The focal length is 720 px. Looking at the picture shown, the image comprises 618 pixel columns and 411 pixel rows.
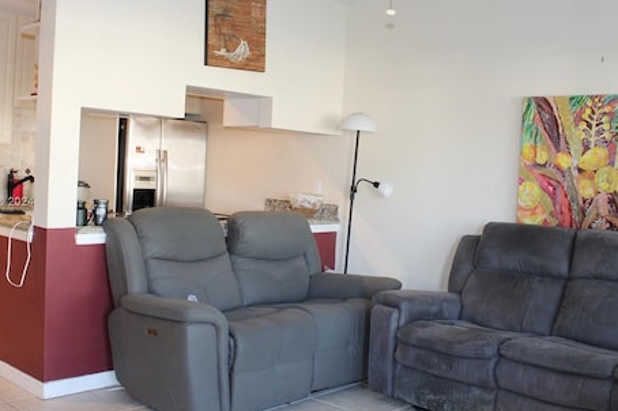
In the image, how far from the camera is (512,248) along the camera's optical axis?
14.0 feet

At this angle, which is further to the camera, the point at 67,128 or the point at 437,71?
the point at 437,71

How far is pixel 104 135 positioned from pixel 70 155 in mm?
2494

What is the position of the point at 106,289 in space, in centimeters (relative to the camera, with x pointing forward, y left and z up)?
(410, 115, -48)

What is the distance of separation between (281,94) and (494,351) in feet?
7.68

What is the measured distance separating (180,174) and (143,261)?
8.52 feet

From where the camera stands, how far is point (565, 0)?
4.41m

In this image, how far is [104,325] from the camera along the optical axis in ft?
13.5

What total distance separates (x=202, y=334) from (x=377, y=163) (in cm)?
231

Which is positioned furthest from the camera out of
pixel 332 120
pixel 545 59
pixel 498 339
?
pixel 332 120

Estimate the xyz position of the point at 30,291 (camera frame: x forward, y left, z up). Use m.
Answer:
(3.98, 1.55, -0.48)

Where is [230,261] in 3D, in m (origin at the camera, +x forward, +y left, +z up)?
(4.38, 0.48, -0.34)

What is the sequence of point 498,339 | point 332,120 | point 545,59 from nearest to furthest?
point 498,339 < point 545,59 < point 332,120

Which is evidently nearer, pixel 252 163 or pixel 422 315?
pixel 422 315

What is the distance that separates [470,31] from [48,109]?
273cm

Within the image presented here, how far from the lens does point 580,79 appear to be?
14.3ft

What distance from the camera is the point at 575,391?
334 cm

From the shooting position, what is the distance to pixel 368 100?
5377 millimetres

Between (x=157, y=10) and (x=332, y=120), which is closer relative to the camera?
(x=157, y=10)

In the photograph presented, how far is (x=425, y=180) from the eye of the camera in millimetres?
5031

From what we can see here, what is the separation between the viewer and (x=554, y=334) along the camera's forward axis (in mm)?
3935

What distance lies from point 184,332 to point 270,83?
6.98 ft

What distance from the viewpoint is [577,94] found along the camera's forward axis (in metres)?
4.36
